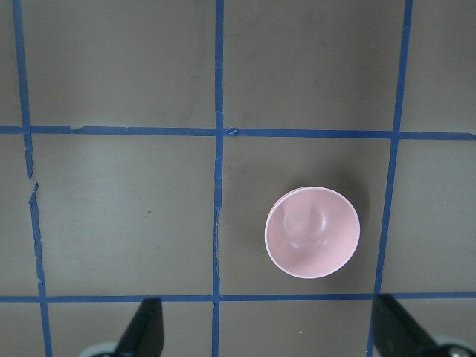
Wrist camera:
How far to the side of the end effector does the bowl seen at (313, 226) lie?
A: 8.8 cm to the right B: 8.8 cm to the left
A
Still short of the bowl seen at (313, 226) after the jaws advance 72 cm straight ahead?
A: No B: Yes
A
